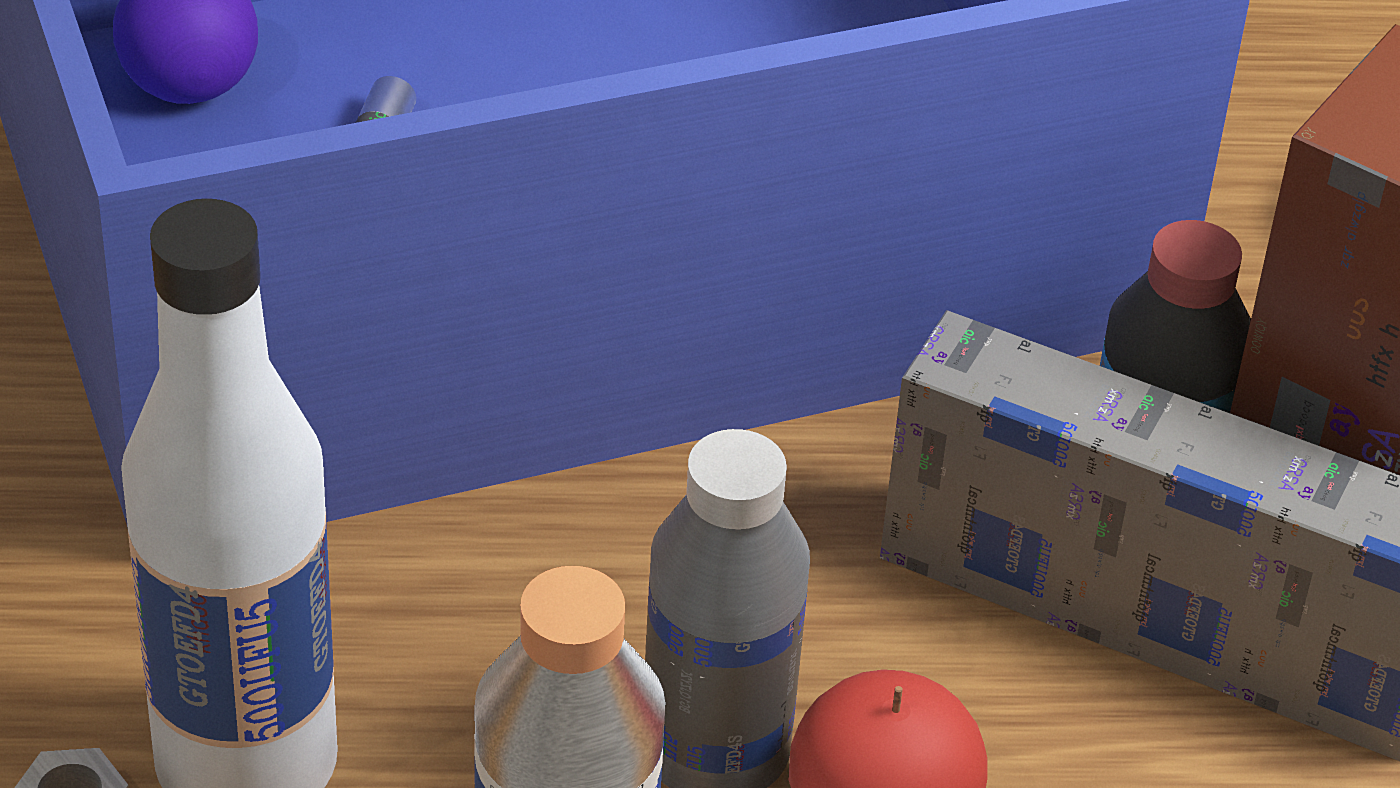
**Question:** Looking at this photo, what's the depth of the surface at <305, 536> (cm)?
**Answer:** Looks like 100 cm.

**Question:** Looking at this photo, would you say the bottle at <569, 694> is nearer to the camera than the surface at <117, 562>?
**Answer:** Yes.

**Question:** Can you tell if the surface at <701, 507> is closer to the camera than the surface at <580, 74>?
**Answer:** Yes.

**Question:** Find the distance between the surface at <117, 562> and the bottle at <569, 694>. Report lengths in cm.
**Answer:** Best guess: 26 cm.

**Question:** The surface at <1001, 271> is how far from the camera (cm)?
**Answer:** Roughly 120 cm.

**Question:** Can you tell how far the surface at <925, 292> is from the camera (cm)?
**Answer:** Maybe 119 cm.

